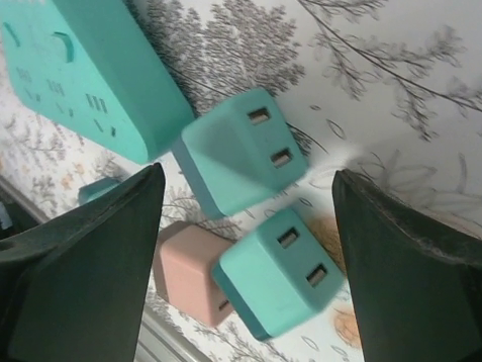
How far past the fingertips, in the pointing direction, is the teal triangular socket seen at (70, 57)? 58 millimetres
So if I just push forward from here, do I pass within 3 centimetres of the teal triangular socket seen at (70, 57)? no
